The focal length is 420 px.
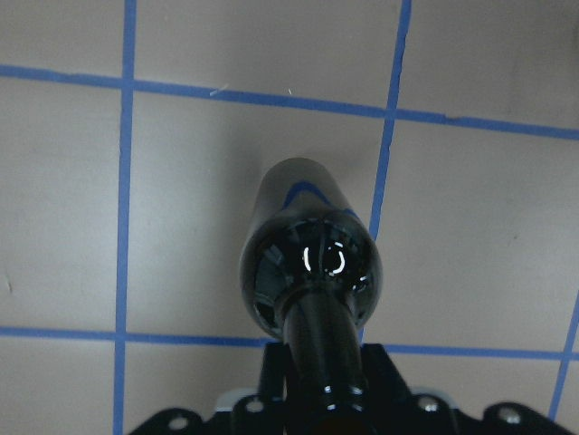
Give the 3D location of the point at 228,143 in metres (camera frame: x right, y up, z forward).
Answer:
(-0.060, 0.068, 0.389)

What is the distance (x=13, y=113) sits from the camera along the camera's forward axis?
36.6 cm

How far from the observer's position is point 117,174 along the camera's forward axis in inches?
15.16

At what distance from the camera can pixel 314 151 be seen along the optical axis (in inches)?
15.68

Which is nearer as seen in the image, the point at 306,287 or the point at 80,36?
the point at 306,287

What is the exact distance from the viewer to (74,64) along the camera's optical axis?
36.3 cm

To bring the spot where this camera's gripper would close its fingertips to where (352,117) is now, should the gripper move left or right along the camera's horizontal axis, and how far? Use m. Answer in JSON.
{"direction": "right", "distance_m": 0.044}

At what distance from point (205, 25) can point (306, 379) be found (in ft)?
1.087

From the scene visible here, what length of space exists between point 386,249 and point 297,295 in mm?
263

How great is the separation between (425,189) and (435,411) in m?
0.330

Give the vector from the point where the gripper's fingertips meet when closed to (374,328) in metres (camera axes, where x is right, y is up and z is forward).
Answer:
(0.074, -0.059, 0.281)

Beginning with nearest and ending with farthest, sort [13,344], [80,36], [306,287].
1. [306,287]
2. [80,36]
3. [13,344]

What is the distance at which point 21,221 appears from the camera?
38.5 cm

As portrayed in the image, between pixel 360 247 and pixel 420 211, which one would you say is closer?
pixel 360 247

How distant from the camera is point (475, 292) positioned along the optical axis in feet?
1.457

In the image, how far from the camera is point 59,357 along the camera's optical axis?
0.415m

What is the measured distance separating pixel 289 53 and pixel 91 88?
0.177m

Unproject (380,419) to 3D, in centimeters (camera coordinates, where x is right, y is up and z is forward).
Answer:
(2.5, -5.8, 12.0)

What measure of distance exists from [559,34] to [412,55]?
0.478 ft

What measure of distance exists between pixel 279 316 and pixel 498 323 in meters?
0.362

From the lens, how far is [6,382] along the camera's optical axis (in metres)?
0.415

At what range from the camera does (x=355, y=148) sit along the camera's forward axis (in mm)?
401

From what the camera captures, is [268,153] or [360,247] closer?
[360,247]

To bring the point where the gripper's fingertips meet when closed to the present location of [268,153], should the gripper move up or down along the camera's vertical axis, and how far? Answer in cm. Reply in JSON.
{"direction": "up", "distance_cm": 11.8}

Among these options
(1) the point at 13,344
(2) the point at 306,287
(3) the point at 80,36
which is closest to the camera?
(2) the point at 306,287

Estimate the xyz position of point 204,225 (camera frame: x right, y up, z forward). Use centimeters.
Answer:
(-8.5, -0.8, 40.2)

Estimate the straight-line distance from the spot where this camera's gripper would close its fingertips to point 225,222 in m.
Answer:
0.261
